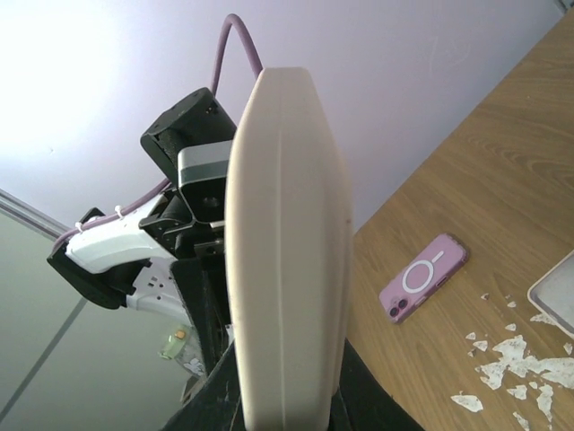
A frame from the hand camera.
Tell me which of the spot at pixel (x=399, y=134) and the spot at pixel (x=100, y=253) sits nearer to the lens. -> The spot at pixel (x=100, y=253)
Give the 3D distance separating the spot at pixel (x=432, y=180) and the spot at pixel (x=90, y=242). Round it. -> 57 centimetres
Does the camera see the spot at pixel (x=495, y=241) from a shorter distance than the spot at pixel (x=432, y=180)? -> Yep
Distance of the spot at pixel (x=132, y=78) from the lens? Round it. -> 66 centimetres
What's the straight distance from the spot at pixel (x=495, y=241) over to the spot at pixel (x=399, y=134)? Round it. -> 36 centimetres
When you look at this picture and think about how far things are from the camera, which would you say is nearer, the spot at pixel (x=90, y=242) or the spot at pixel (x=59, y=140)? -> The spot at pixel (x=90, y=242)
